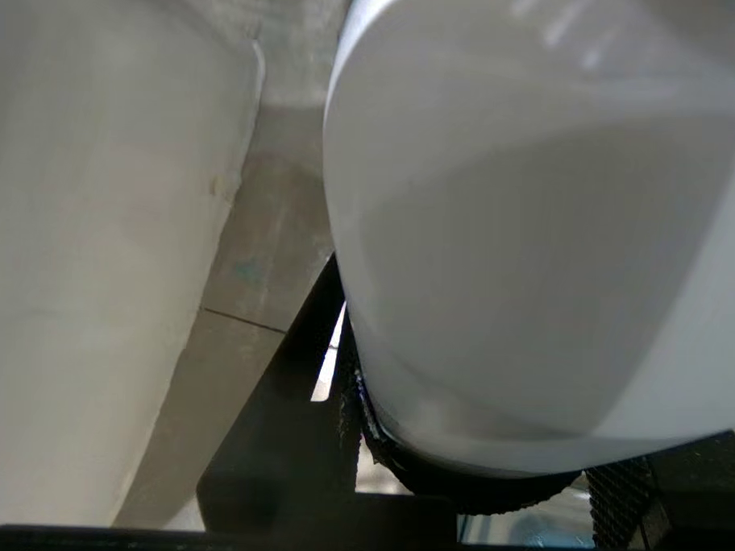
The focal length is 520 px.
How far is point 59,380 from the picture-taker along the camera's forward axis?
1.025 feet

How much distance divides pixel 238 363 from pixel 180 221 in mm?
119

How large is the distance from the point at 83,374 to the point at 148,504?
0.469ft

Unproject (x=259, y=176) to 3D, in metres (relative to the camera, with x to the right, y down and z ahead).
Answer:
(-0.088, -0.082, 0.438)

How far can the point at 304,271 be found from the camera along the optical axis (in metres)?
0.424

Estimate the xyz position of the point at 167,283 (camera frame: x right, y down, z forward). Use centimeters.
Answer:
(-14.2, 0.6, 38.3)

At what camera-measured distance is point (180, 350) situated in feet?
1.384

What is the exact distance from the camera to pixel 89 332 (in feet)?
1.066

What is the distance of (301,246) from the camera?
1.401ft

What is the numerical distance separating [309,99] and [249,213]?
10.9 cm

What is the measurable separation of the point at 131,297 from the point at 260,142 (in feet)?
0.548

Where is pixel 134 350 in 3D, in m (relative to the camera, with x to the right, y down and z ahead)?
(-0.159, 0.052, 0.372)

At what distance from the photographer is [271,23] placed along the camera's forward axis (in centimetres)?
45.3

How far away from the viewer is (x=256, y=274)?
426mm

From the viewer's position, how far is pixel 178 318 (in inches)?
16.01

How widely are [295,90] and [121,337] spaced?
0.239m

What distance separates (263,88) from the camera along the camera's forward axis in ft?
1.465
